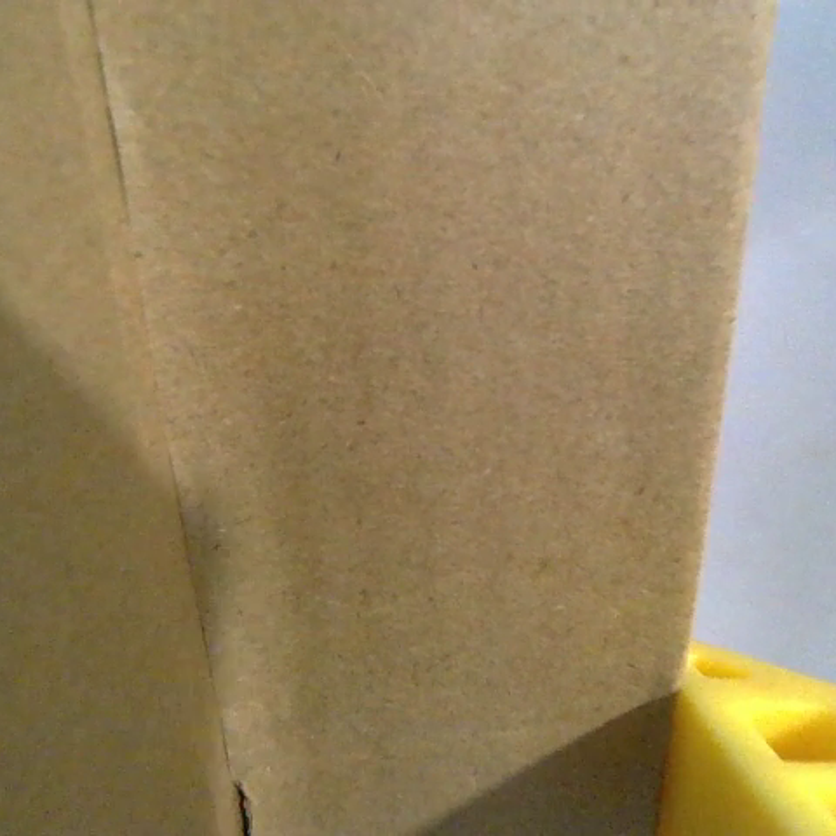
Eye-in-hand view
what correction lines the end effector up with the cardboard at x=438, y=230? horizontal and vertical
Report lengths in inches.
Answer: 0.0 left, then 2.4 up
